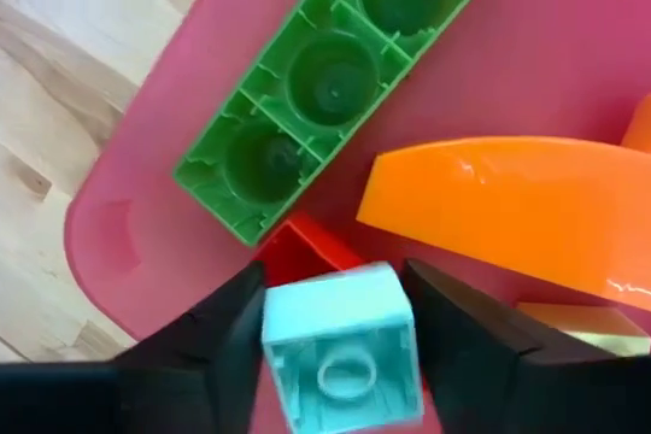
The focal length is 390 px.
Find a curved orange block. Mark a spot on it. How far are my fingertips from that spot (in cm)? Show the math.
Where the fingertips would meet: pixel (343, 282), depth ≈ 10.9 cm
Curved orange block: pixel (563, 209), depth ≈ 9.8 cm
Forward = object depth - fingertip depth = 9.8 - 10.9 = -1.1 cm
Right of the fingertips ≈ 5.5 cm
Down from the fingertips ≈ -2.0 cm
Total distance = sqrt(forward^2 + right^2 + down^2) = sqrt((-1.1)^2 + 5.5^2 + (-2.0)^2) = 6.0 cm
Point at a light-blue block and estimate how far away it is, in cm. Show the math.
Location: (338, 329)
Edge pixels: (267, 361), (415, 339)
Span in pixels = sqrt((415 - 267)^2 + (361 - 339)^2) = 150 px
Physical span ≈ 3.1 cm
Distance = focal length * physical span / span in pixels = 390 * 3.1 / 150 = 8.1 cm
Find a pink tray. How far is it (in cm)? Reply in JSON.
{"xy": [539, 66], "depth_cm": 12.2}
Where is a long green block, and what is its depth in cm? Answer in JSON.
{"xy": [265, 121], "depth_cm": 11.7}
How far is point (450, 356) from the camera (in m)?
0.078
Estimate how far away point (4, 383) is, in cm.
3.3
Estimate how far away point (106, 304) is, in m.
0.170
